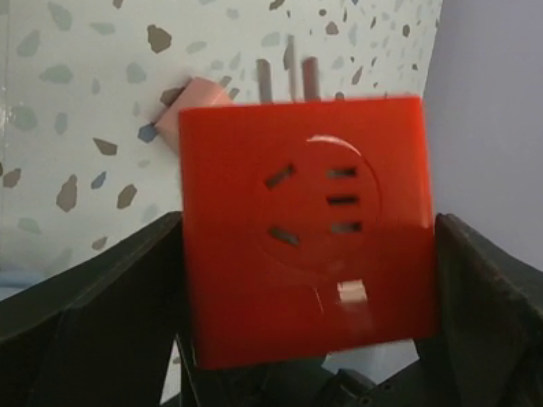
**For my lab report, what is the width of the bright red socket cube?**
about 6.0cm

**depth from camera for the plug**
about 12.5cm

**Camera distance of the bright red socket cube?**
about 12.5cm

